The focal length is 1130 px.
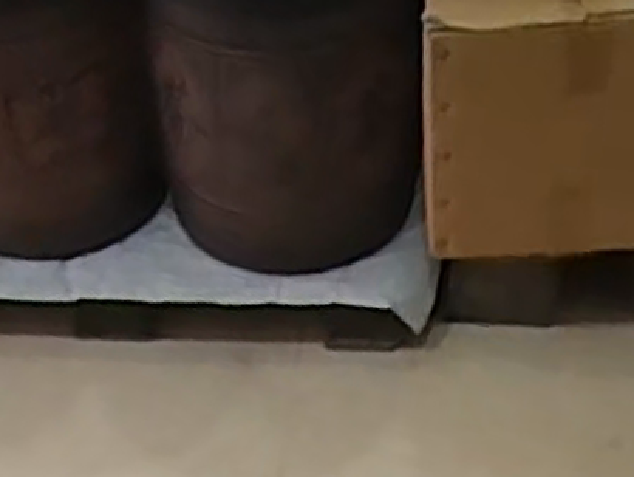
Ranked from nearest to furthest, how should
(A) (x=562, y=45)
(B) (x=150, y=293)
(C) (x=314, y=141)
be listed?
(A) (x=562, y=45), (C) (x=314, y=141), (B) (x=150, y=293)

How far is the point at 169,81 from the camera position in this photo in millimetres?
1693

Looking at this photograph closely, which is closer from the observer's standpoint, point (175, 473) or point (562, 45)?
point (562, 45)

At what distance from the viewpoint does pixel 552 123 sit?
60.51 inches

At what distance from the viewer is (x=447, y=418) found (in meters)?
1.783

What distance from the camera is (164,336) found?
1857 millimetres

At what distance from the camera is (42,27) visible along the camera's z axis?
5.471ft

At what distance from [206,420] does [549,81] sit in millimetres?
739

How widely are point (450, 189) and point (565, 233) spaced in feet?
0.595

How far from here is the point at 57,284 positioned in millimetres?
1848

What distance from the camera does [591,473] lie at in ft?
5.552

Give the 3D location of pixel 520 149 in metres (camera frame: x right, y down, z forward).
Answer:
(0.271, -0.118, 1.563)

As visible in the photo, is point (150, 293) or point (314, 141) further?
point (150, 293)

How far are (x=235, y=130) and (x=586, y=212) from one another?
20.11 inches

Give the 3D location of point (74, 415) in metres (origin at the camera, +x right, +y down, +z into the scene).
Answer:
(-0.391, 0.286, 1.796)

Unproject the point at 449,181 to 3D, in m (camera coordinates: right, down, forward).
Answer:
(0.183, -0.077, 1.613)

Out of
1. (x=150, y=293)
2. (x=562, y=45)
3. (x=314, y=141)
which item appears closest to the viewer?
(x=562, y=45)

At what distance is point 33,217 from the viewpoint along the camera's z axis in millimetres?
1809

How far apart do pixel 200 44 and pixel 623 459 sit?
866 mm

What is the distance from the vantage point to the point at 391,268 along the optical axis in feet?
5.858

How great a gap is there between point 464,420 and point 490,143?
1.530 ft

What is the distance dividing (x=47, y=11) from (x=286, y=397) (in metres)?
0.690

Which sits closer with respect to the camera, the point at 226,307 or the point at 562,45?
the point at 562,45
